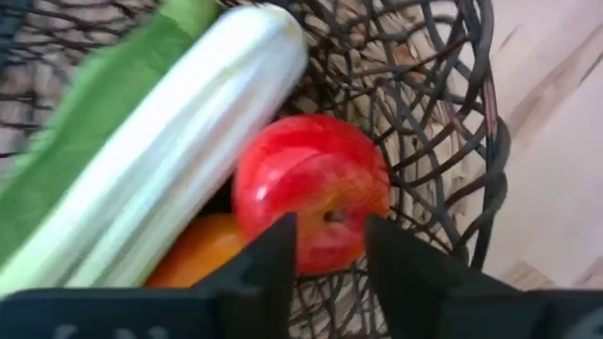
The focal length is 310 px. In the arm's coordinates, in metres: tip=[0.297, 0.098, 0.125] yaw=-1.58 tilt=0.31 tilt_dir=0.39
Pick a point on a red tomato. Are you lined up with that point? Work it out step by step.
Red tomato: pixel (311, 191)
Where the gripper would land: (337, 188)
Gap right in the image ≈ -0.011 m
Gap up in the image ≈ 0.008 m
Image right, in the arm's axes = (cos(yaw), sin(yaw)) = (cos(-1.58), sin(-1.58)) = (-0.009, -1.000)
Image up, in the arm's axes = (-sin(yaw), cos(yaw)) = (1.000, -0.009)
Move = gap right × image right + gap up × image up = -0.011 × (-0.009, -1.000) + 0.008 × (1.000, -0.009) = (0.008, 0.011) m
Goal = tip + move = (0.297, 0.098) + (0.008, 0.011) = (0.305, 0.109) m
Distance to move = √(0.008² + 0.011²) = 0.014 m
Lined up (within 0.02 m)? 0.014 < 0.02, so yes
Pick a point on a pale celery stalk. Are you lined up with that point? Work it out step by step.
Pale celery stalk: pixel (161, 161)
Where the gripper would land: (337, 188)
Gap right in the image ≈ -0.084 m
Gap up in the image ≈ 0.022 m
Image right, in the arm's axes = (cos(yaw), sin(yaw)) = (cos(-1.58), sin(-1.58)) = (-0.009, -1.000)
Image up, in the arm's axes = (-sin(yaw), cos(yaw)) = (1.000, -0.009)
Move = gap right × image right + gap up × image up = -0.084 × (-0.009, -1.000) + 0.022 × (1.000, -0.009) = (0.023, 0.084) m
Goal = tip + move = (0.297, 0.098) + (0.023, 0.084) = (0.320, 0.182) m
Distance to move = √(0.023² + 0.084²) = 0.087 m
Lined up (within 0.02 m)? 0.087 ≥ 0.02, so no
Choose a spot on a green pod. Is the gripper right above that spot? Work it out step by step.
Green pod: pixel (85, 112)
Where the gripper would land: (337, 188)
Gap right in the image ≈ -0.126 m
Gap up in the image ≈ 0.047 m
Image right, in the arm's axes = (cos(yaw), sin(yaw)) = (cos(-1.58), sin(-1.58)) = (-0.009, -1.000)
Image up, in the arm's axes = (-sin(yaw), cos(yaw)) = (1.000, -0.009)
Move = gap right × image right + gap up × image up = -0.126 × (-0.009, -1.000) + 0.047 × (1.000, -0.009) = (0.048, 0.126) m
Goal = tip + move = (0.297, 0.098) + (0.048, 0.126) = (0.345, 0.224) m
Distance to move = √(0.048² + 0.126²) = 0.135 m
Lined up (within 0.02 m)? 0.135 ≥ 0.02, so no
